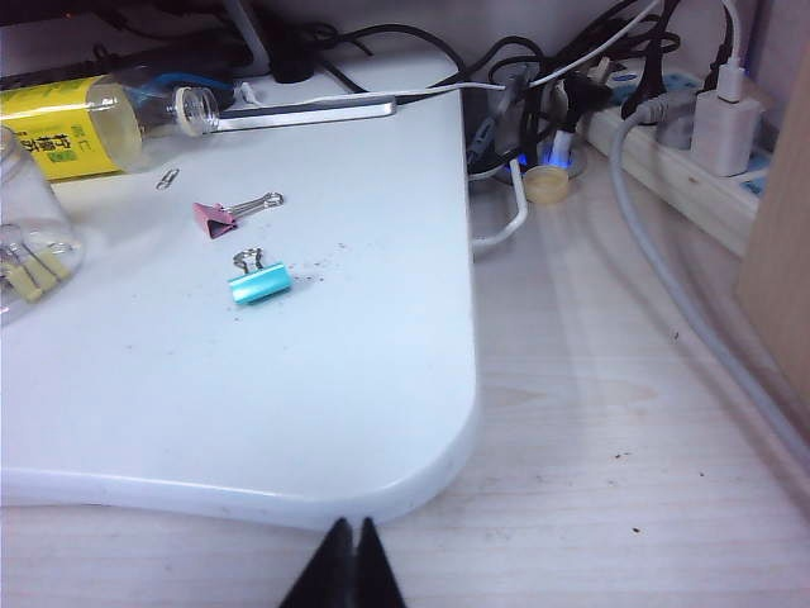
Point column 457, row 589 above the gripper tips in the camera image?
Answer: no
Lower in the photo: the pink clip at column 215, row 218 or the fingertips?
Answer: the fingertips
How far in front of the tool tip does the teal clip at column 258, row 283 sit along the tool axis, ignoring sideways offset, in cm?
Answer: 16.2 cm
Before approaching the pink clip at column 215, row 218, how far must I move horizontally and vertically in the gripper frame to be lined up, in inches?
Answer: left: 4.1 in and down: 1.8 in
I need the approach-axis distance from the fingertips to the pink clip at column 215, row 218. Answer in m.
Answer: 0.232 m
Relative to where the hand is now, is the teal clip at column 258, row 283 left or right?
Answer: left
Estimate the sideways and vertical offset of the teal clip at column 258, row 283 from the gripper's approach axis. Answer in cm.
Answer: left: 6.4 cm and down: 4.7 cm
